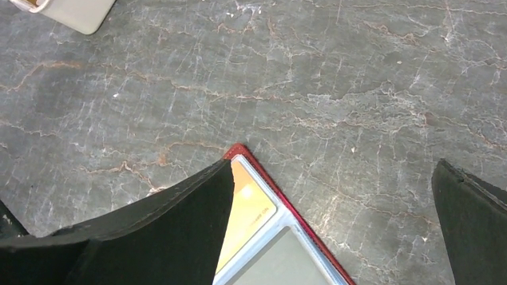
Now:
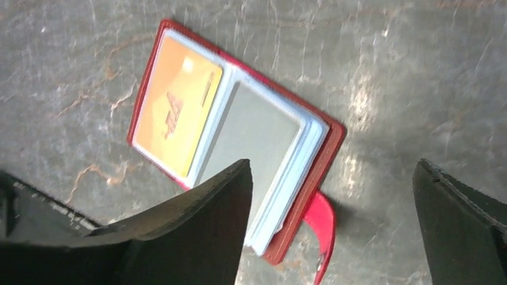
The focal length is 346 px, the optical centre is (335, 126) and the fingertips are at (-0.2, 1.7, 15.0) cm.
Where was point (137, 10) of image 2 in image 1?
[214, 122]
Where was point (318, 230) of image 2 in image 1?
out of view
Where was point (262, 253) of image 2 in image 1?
out of view
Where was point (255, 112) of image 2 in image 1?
[295, 258]
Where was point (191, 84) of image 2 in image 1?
[243, 208]
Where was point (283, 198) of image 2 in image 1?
out of view
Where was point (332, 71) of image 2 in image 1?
[372, 250]
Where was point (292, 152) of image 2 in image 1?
out of view
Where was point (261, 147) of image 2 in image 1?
out of view
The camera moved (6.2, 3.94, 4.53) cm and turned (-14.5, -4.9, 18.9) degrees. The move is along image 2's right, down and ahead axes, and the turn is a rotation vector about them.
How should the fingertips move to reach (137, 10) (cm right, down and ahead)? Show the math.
Same point in image 1: (214, 122)
Lens distortion: small
With the camera's turn undone = (214, 122) rotated by (14.5, 4.9, -18.9) degrees = (235, 70)
Disparity in x = 235 − 137 = 98 px
Pixels from centre = 235 − 335 = -100 px
Depth = (focal length × move right − pixels from centre × move ahead) ÷ disparity = (346 × 6.2 − (-100) × 4.53) ÷ 98 = (2145.2 − (-453)) ÷ 98 = 2598.2 ÷ 98 = 26.5 cm
Right of the camera ≈ -15.3 cm
Down from the camera ≈ -9.0 cm
Offset = (right, down, depth) − fingertips = (-15.3, -9.0, 26.5) − (-0.2, 1.7, 15.0) = (-15.1, -10.7, 11.5) cm
Between the fingers? no
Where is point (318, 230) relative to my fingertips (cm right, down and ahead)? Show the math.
Same point in image 1: out of view, so can't triangulate
Estimated depth ≈ 20.3 cm
Right of the camera = (x − centre x) × depth ÷ focal length = (318 − 335) × 20.3 ÷ 346 = -1.0 cm
Down from the camera = (y − centre y) × depth ÷ focal length = (230 − 126) × 20.3 ÷ 346 = 6.1 cm
Offset = (right, down, depth) − fingertips = (-1.0, 6.1, 20.3) − (-0.2, 1.7, 15.0) = (-0.8, 4.4, 5.3) cm
Between the fingers? no
